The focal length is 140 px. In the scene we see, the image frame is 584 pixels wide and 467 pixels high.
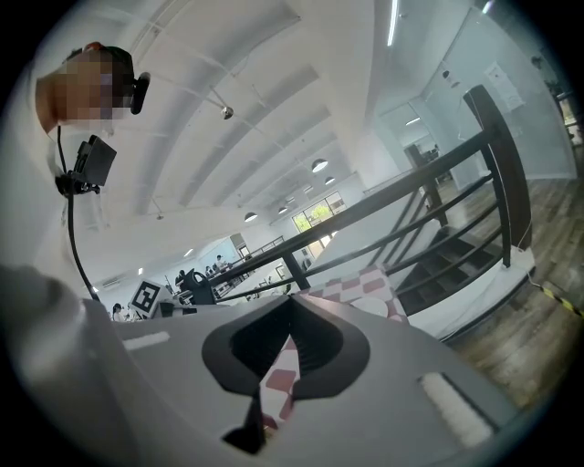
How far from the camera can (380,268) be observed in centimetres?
57.4

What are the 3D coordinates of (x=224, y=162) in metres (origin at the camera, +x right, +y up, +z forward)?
(-2.052, 2.057, 3.779)

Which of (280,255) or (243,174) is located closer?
(280,255)

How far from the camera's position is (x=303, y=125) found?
385.4cm

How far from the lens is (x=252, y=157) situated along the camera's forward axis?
13.876ft

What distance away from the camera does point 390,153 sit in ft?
8.276

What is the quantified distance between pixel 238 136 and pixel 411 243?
456.6cm

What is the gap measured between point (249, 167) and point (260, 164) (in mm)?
415

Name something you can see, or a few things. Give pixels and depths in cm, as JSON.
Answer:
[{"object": "plate", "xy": [373, 307], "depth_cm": 38.3}]

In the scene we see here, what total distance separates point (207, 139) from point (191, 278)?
3501 millimetres

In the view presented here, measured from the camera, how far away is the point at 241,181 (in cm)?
508.6

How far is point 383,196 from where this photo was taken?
2.019 feet

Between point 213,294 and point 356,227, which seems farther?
point 356,227

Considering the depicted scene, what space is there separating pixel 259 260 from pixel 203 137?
361.4 cm

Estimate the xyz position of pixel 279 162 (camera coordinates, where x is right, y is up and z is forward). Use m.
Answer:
(-0.475, 2.647, 5.156)

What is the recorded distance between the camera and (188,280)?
106.4 centimetres

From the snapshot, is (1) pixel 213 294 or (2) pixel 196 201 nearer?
(1) pixel 213 294

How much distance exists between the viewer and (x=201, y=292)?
1.009 m
